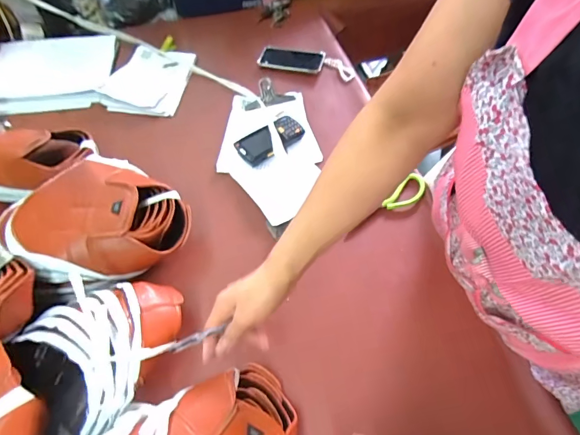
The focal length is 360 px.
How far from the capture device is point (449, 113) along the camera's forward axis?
13.17 inches

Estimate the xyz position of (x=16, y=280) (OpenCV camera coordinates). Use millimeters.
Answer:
(-347, 80, 489)

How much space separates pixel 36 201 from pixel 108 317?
0.809 ft

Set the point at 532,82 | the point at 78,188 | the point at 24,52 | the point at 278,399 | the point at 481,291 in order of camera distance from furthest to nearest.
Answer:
the point at 24,52 → the point at 78,188 → the point at 278,399 → the point at 481,291 → the point at 532,82

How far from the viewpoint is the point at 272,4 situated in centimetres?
109.8

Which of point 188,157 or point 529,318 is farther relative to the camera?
point 188,157

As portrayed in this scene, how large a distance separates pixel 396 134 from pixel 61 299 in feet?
1.894

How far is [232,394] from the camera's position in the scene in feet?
1.416

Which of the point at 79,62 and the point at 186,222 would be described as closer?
the point at 186,222

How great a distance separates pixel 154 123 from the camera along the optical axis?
847 mm

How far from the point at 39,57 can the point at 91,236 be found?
2.388 feet

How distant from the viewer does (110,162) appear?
2.040ft

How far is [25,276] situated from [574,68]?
2.013ft

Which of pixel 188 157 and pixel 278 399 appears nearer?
pixel 278 399

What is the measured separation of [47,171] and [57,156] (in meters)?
0.148

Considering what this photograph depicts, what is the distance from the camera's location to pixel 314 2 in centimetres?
113.7

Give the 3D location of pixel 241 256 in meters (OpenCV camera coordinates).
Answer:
(-0.086, 0.070, 0.665)

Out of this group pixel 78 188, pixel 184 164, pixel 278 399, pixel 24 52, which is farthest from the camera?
pixel 24 52

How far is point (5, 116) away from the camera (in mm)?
862

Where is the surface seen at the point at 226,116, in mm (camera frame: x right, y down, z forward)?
(-147, -238, 858)

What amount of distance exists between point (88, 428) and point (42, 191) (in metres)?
0.366

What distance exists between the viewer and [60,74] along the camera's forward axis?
102.0 cm

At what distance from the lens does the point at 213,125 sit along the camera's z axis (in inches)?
33.26
